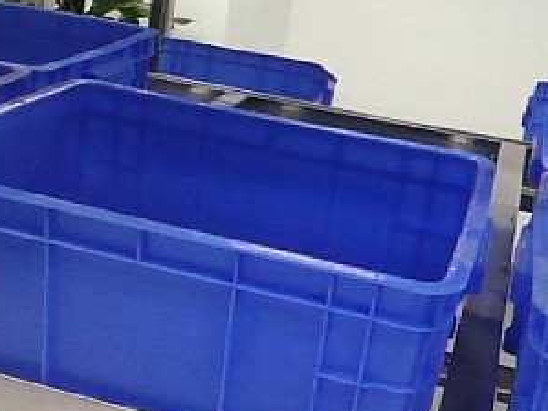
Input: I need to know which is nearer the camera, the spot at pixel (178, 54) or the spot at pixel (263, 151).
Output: the spot at pixel (263, 151)
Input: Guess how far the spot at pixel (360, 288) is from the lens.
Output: 0.560 meters
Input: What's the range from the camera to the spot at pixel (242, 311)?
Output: 0.593 meters
